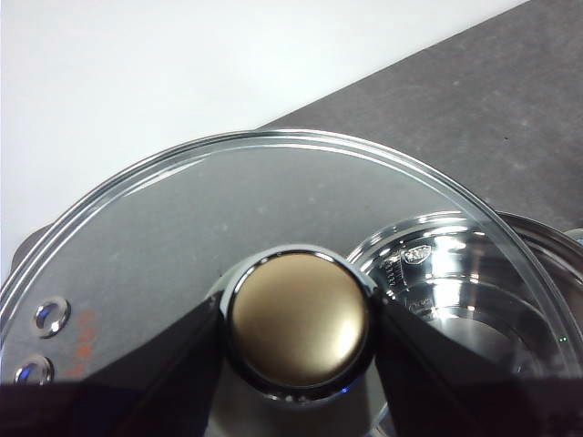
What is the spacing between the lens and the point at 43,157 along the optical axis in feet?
2.26

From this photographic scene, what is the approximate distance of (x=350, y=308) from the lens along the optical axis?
0.362ft

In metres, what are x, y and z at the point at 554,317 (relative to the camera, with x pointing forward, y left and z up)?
(0.165, -0.102, -0.039)

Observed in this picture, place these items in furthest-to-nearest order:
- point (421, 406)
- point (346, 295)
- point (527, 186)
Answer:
point (527, 186) > point (346, 295) > point (421, 406)

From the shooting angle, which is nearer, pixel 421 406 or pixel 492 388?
pixel 492 388

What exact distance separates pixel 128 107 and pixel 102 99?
0.132ft

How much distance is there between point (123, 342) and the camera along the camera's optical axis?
0.522 feet

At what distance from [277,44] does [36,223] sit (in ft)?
1.79

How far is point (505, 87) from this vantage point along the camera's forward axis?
679 mm

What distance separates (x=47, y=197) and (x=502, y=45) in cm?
85.9

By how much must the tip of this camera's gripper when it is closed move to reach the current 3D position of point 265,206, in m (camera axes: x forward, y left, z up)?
(0.051, 0.015, 0.033)

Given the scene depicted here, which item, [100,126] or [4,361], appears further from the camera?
[100,126]

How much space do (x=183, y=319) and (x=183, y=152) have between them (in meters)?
0.10

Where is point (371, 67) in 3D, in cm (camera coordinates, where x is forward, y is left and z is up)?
(79.6, -14.0, 29.1)

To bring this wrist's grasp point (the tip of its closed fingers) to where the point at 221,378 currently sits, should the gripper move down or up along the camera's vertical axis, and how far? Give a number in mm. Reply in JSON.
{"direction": "down", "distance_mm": 19}

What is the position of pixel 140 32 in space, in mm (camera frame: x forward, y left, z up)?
(614, 233, 276)

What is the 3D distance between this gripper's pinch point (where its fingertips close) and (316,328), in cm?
2.6

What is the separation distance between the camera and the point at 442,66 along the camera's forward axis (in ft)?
2.49

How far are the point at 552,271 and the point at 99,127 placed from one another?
669 millimetres

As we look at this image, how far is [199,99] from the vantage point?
71.6cm

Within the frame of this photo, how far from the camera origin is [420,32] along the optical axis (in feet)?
2.56

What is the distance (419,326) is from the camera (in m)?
0.10

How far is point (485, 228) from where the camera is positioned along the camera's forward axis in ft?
0.59

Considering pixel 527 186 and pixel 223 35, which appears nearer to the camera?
pixel 527 186

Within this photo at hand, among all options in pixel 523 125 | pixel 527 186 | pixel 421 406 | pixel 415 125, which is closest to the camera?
pixel 421 406

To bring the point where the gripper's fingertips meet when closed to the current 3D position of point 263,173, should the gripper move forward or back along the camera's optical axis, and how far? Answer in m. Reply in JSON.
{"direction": "forward", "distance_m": 0.058}
